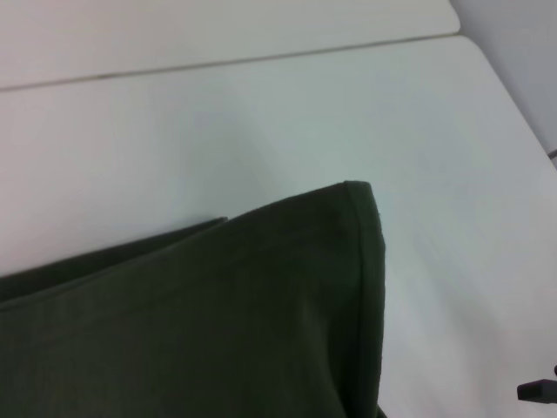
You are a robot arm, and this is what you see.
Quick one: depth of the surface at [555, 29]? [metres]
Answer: 0.541 metres
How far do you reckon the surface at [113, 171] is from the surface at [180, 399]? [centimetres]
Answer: 14.0 centimetres
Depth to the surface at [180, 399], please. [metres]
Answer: 0.288 metres
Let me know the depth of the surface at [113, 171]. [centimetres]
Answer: 32.7 centimetres
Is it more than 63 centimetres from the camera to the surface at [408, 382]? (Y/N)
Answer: N
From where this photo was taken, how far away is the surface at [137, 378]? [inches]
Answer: 11.1 inches
